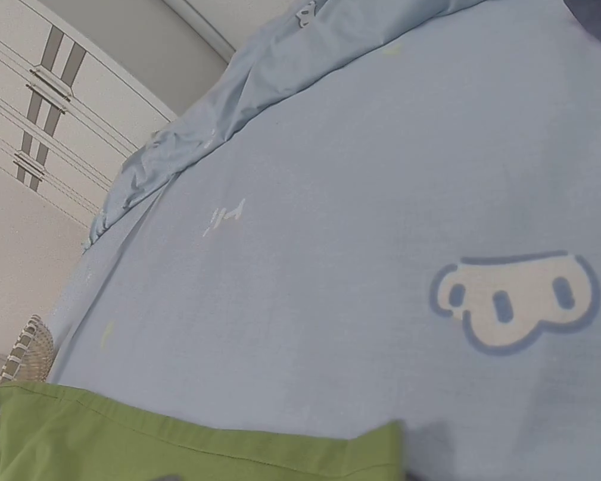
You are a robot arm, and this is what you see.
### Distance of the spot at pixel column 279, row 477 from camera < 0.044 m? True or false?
false

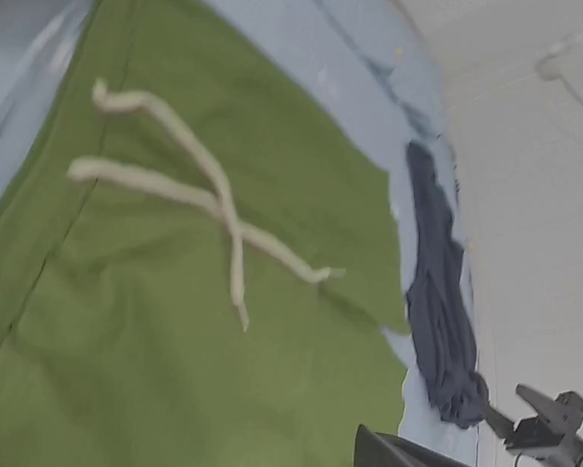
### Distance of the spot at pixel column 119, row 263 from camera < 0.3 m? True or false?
true

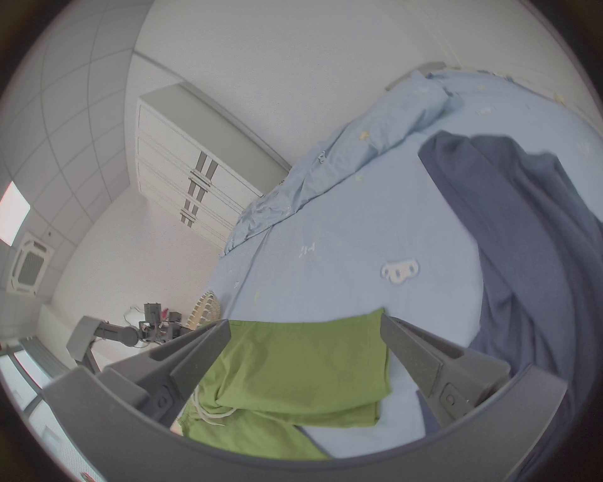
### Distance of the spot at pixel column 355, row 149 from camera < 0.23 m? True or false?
false

